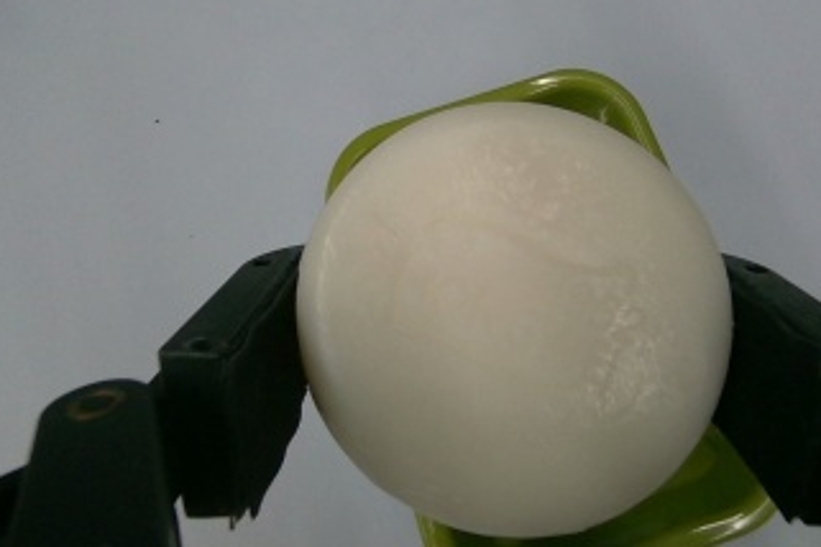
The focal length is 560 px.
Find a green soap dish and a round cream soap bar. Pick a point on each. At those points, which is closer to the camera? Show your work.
Green soap dish: pixel (709, 504), depth: about 13.5 cm
Round cream soap bar: pixel (515, 297), depth: about 7.2 cm
Comparison: 7.2 < 13.5
Answer: round cream soap bar
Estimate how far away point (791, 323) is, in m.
0.072
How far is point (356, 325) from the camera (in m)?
0.073
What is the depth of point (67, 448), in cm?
5.7
